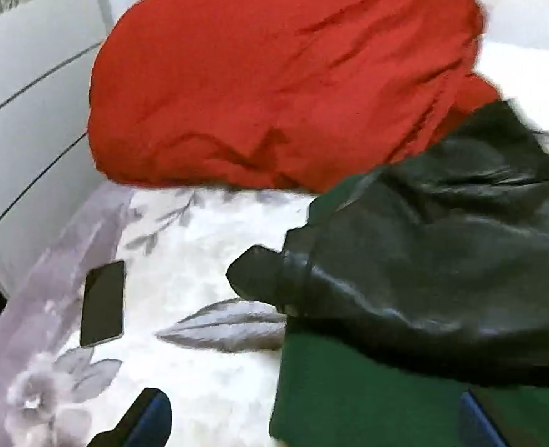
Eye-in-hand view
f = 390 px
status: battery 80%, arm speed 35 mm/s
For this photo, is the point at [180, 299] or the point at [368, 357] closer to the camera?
The point at [368, 357].
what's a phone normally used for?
calls, messages and browsing
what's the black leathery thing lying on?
a dark green cloth
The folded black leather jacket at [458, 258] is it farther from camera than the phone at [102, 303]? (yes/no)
No.
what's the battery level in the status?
80%
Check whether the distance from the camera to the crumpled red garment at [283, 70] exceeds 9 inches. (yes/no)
Yes.
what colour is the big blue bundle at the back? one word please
red
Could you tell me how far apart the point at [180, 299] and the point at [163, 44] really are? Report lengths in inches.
18.8 inches.
